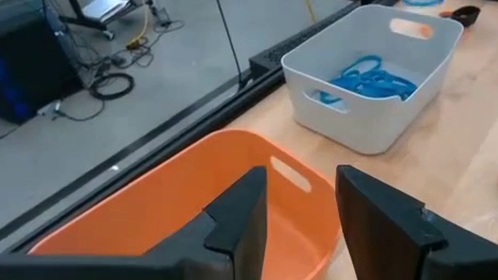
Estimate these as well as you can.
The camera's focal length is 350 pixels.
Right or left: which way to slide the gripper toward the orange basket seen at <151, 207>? left
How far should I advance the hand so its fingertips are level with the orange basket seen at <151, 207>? ~15.3 centimetres
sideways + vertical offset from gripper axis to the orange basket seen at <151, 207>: left by 10.8 centimetres; down by 10.9 centimetres
